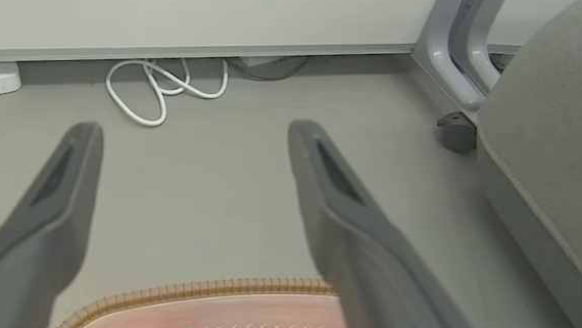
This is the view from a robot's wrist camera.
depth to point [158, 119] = 71.9 centimeters
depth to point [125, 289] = 53.8 centimeters
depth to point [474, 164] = 80.8 centimeters
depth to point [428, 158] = 79.4 centimeters
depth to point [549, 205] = 56.9 centimeters
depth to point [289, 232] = 64.0 centimeters
